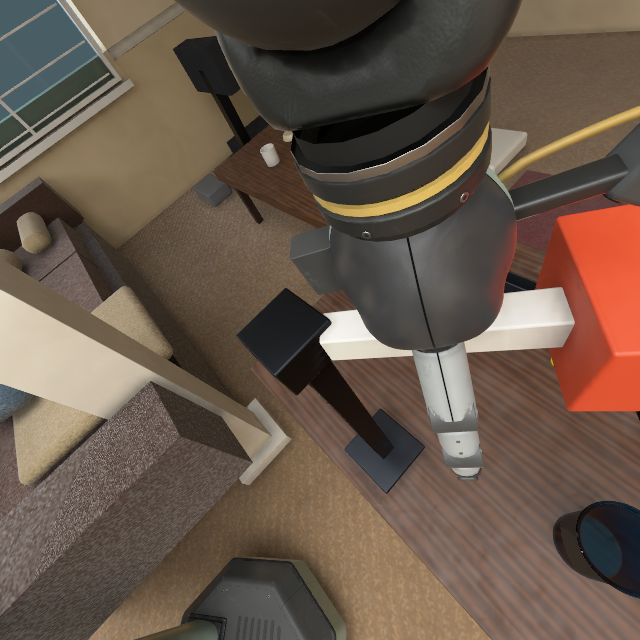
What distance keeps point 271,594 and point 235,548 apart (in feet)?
1.34

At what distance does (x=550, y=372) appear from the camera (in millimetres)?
542

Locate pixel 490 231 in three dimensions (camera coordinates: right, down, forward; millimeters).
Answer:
(59, -31, 111)

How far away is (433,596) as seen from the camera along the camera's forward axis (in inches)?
40.83

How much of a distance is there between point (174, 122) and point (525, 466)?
352.5 cm

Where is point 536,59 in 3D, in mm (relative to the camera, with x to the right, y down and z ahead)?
(1615, -1943, 2408)

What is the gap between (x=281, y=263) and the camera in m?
2.16

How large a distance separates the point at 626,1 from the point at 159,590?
425.8 cm

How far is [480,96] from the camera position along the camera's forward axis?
0.08 m

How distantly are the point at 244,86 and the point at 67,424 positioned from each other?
1.35m

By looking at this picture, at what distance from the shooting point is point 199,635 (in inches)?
35.19

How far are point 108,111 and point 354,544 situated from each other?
338.4 centimetres

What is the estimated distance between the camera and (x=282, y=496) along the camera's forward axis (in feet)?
4.46

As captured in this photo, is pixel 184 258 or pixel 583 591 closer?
pixel 583 591

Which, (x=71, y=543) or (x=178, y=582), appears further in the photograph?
(x=178, y=582)

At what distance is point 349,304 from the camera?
76.4cm

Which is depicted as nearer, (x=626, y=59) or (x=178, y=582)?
(x=178, y=582)

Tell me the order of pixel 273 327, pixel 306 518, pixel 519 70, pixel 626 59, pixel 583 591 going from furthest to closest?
pixel 519 70, pixel 626 59, pixel 306 518, pixel 583 591, pixel 273 327

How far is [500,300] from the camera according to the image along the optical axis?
124 millimetres

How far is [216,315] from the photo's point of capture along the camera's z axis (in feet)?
6.92

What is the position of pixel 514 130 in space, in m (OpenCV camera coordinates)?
(1.251, -1.219, 2.076)

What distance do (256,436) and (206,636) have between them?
61.2cm

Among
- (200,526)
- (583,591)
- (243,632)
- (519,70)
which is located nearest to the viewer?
(583,591)
